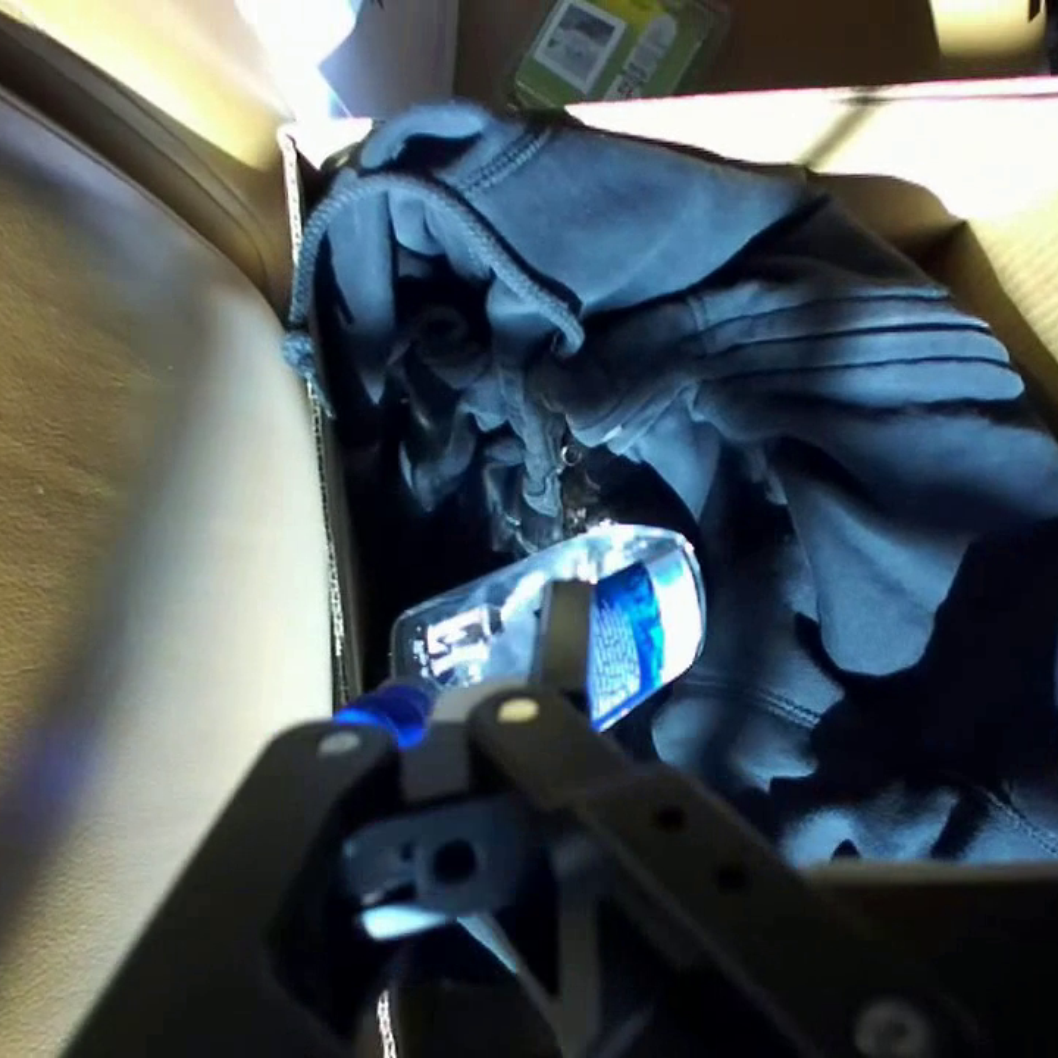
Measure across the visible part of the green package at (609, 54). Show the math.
Actual size ≈ 10.6 cm
Edge pixels: (525, 54), (707, 54)
Size in pixels = 707 − 525 = 182 px
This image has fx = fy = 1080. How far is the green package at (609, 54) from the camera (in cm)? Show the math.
Depth = focal length × actual size ÷ size in pixels = 1080 × 10.6 ÷ 182 = 62.9 cm
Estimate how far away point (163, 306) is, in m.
0.336
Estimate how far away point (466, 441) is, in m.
0.418
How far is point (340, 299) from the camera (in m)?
0.383
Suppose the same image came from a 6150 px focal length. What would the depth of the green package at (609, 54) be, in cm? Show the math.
Depth = focal length × actual size ÷ size in pixels = 6150 × 10.6 ÷ 182 = 358.2 cm
